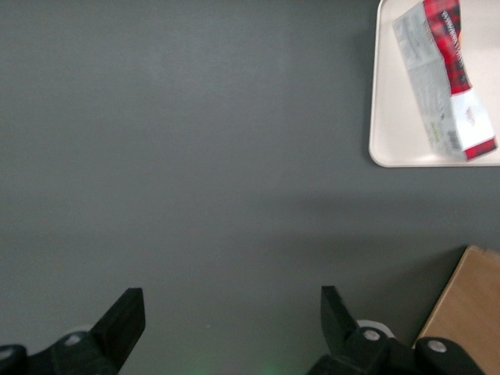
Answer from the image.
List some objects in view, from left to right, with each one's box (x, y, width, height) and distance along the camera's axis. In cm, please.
- white tray: [370, 0, 130, 167]; 49.6 cm
- red plaid food package: [394, 0, 103, 161]; 39.0 cm
- brown wooden box: [419, 246, 81, 129]; 48.2 cm

